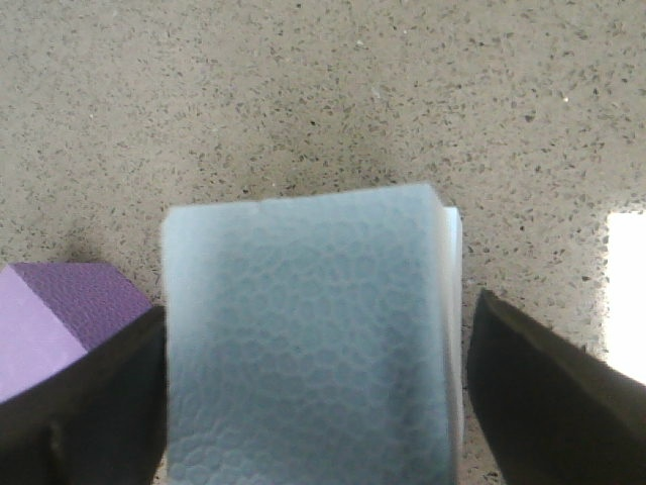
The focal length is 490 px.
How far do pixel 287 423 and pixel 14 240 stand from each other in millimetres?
250

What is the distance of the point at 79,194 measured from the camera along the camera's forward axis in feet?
0.877

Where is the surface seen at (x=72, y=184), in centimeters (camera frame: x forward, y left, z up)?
(26.9, 13.6, 1.9)

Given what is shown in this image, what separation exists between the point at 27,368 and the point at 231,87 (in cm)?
15.1

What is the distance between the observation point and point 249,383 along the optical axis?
0.092 metres

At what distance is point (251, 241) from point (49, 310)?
5.24 inches

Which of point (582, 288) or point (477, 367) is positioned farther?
point (582, 288)

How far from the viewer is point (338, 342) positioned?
9.2 centimetres

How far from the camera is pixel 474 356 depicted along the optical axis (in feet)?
0.363

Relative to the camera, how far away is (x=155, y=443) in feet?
0.311

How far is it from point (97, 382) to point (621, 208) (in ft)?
0.628

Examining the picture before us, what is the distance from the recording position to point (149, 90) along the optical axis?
26.2cm

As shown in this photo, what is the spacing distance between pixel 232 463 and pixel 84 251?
207 mm

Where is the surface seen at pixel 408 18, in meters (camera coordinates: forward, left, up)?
(0.225, -0.038, 0.091)

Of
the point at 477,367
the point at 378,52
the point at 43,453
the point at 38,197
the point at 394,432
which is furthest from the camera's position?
the point at 38,197

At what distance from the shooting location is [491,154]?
208 millimetres

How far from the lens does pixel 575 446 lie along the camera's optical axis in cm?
7.4

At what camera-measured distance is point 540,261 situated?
7.81 inches

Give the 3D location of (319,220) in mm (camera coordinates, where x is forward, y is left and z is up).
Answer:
(98, 1, 0)

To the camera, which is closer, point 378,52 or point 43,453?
point 43,453

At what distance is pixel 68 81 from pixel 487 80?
0.222 m

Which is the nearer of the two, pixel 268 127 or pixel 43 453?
pixel 43 453

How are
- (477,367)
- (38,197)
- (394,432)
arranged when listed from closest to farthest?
(394,432) → (477,367) → (38,197)
